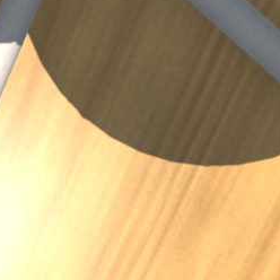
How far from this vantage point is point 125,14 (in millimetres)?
113

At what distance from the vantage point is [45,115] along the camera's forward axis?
0.117 metres

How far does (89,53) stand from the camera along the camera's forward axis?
114mm

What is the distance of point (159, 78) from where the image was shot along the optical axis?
4.60 inches

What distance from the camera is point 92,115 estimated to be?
0.386 ft

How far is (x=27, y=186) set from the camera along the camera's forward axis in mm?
120

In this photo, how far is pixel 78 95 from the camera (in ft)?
0.381

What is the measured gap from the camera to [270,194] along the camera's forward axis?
0.125 meters
